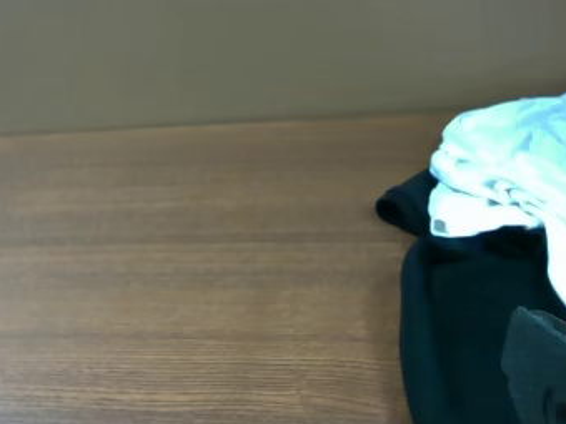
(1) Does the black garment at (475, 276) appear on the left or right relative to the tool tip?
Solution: right
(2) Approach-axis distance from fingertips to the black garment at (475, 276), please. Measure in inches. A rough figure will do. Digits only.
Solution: 8
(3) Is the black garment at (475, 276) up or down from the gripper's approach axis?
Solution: down
